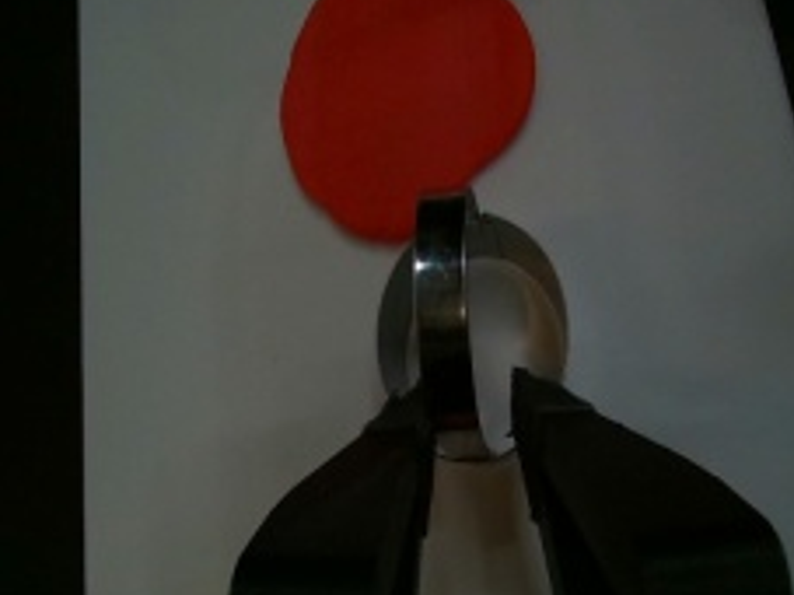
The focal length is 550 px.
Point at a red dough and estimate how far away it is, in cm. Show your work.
Position in the image: (410, 71)
Opposite edges: (320, 0), (483, 164)
Apparent span = sqrt((483 - 320)^2 + (164 - 0)^2) = 231 px
True span ≈ 8.7 cm
Distance = focal length * true span / apparent span = 550 * 8.7 / 231 = 20.7 cm
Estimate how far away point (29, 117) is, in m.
0.259
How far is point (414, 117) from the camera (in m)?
0.207
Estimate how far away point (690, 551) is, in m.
0.072
